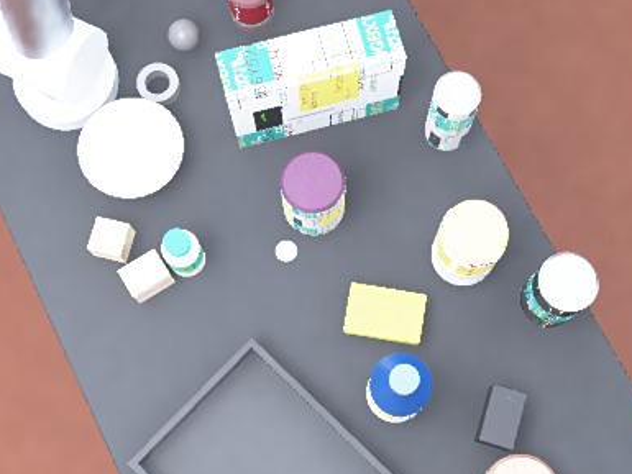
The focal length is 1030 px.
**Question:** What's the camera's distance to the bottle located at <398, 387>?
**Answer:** 1.03 m

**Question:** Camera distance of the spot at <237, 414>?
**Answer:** 1.20 m

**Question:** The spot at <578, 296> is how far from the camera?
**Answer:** 1.10 m

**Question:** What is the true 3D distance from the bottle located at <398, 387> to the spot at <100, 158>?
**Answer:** 0.49 m

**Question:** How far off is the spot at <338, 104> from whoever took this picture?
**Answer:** 1.22 m

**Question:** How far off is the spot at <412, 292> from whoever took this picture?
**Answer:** 1.23 m

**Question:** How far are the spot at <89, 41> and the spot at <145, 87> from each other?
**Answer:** 0.12 m

